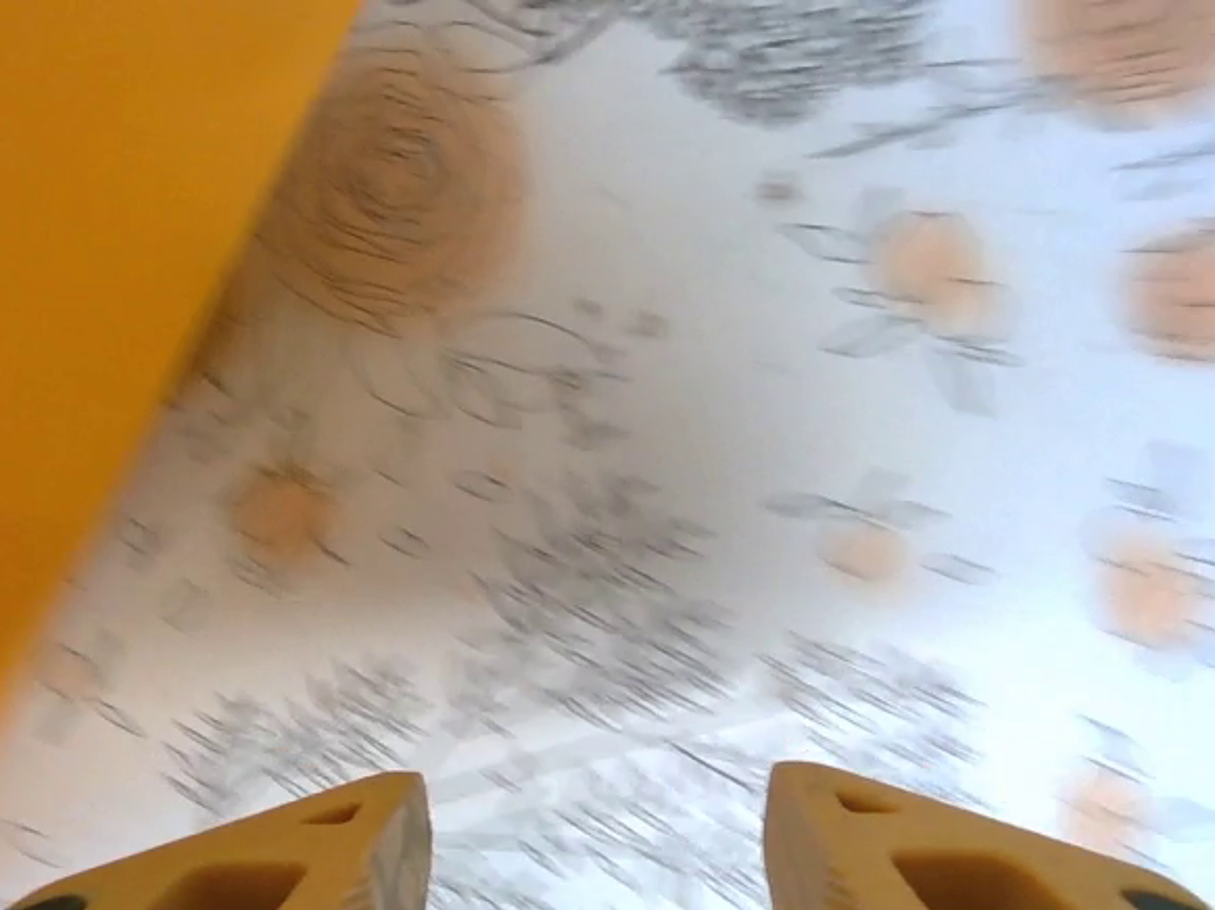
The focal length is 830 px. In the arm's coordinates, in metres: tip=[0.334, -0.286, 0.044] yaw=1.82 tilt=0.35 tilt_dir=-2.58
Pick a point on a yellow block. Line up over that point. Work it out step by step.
Yellow block: at (174, 124)
Spot straight below the gripper: (622, 694)
Error right in the picture ≈ -0.058 m
Error up in the picture ≈ 0.085 m
Picture right, in the arm's axes = (cos(yaw), sin(yaw)) = (cos(1.82), sin(1.82)) = (-0.247, 0.969)
Picture up, in the arm's axes = (-sin(yaw), cos(yaw)) = (-0.969, -0.247)
Move = error right × picture right + error up × picture up = -0.058 × (-0.247, 0.969) + 0.085 × (-0.969, -0.247) = (-0.068, -0.077) m
New position = tip + move = (0.334, -0.286) + (-0.068, -0.077) = (0.266, -0.363) m
Length of the move = √((-0.068)² + (-0.077)²) = 0.103 m
Lined up already (within 0.02 m)? 0.103 ≥ 0.02, so no
